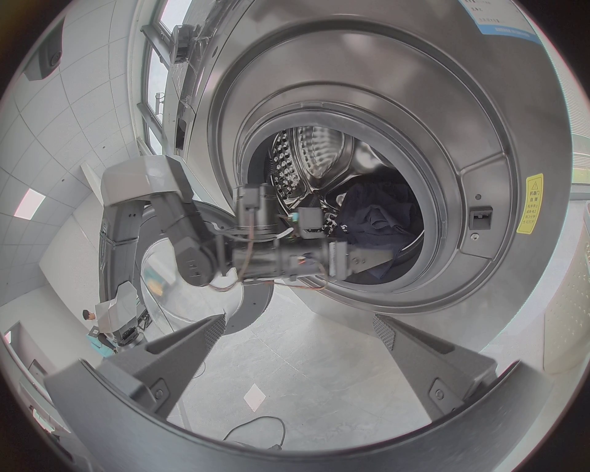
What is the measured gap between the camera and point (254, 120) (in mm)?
162

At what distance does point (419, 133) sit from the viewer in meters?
0.09

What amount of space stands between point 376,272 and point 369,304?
0.08 meters

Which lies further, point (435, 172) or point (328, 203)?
point (328, 203)

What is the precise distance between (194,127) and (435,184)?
344 millimetres

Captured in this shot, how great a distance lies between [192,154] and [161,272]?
1.018 feet

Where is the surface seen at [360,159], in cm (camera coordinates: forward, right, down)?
(38.0, 17.3, -20.1)

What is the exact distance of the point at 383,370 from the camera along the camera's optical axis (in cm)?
33.7

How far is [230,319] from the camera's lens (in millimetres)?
432

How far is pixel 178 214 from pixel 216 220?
15.8 cm

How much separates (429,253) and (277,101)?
8.93 inches

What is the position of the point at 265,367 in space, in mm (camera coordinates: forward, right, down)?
(541, -128, 558)

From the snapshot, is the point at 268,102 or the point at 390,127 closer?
the point at 390,127

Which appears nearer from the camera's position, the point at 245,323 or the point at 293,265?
the point at 293,265

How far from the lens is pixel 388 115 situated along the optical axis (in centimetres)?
9.0

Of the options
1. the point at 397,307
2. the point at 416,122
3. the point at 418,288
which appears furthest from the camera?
the point at 397,307

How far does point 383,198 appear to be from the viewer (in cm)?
33.0

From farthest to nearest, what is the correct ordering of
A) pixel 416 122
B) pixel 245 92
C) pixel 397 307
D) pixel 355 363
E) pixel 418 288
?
1. pixel 355 363
2. pixel 397 307
3. pixel 418 288
4. pixel 245 92
5. pixel 416 122

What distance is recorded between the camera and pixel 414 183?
111 millimetres

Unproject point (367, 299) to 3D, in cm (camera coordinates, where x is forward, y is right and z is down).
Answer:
(29.7, 14.9, 13.3)

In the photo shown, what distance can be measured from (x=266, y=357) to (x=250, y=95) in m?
0.82

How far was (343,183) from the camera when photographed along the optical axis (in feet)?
1.56

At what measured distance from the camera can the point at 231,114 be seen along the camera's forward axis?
16.9 cm
